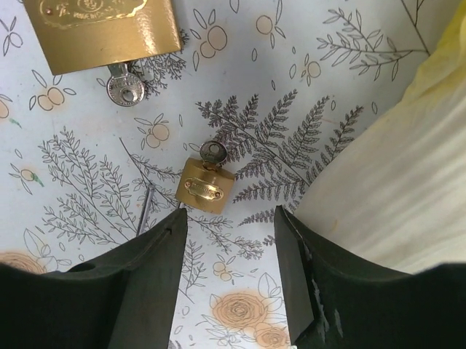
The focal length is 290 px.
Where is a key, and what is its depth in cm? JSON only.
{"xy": [125, 87], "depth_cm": 14.6}
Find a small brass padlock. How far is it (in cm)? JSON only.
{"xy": [206, 185], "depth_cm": 16.4}
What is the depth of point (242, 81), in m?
0.152
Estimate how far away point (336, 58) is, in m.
0.145
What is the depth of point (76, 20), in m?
0.127
